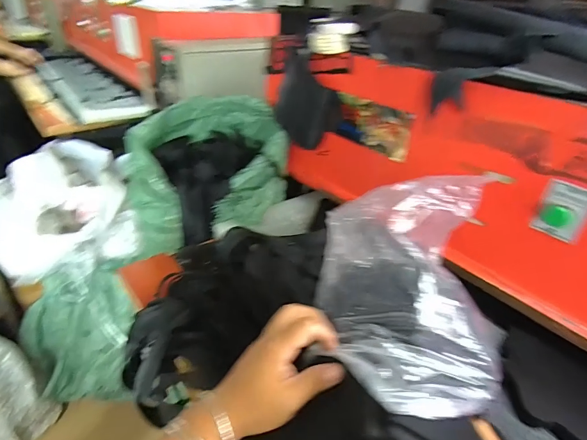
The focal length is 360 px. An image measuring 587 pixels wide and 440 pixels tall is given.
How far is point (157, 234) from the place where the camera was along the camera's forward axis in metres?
1.007

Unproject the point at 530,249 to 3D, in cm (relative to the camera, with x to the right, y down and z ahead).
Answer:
(41.8, 5.1, 63.7)

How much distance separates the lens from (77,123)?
4.979 ft

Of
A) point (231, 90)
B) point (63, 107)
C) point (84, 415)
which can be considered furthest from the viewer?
point (63, 107)

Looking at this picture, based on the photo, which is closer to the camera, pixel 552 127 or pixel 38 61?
pixel 552 127

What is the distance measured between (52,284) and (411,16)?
1420 millimetres

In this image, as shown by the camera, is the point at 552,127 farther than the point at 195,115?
No

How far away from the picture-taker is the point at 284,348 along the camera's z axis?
32.7 centimetres

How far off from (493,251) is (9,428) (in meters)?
1.689

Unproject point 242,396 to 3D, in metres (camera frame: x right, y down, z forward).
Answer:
(-0.045, 0.154, 0.310)

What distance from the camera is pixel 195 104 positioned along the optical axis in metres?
0.971

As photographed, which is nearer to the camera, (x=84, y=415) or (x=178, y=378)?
(x=178, y=378)

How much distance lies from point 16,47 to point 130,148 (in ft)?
6.068

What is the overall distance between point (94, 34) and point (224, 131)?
146.0 cm

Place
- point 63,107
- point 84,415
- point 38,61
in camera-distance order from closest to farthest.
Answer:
point 84,415 → point 63,107 → point 38,61

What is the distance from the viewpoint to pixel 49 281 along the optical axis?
128.5 cm

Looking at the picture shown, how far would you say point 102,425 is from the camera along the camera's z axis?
147.1cm

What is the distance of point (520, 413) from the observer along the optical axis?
54.0 cm

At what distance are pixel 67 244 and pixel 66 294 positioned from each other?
0.793ft

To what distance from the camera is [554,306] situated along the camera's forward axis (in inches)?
24.75

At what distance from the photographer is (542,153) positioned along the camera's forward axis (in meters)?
0.552

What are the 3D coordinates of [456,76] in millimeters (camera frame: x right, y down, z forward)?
(261, -231, 578)

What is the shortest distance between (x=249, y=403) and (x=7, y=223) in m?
1.391
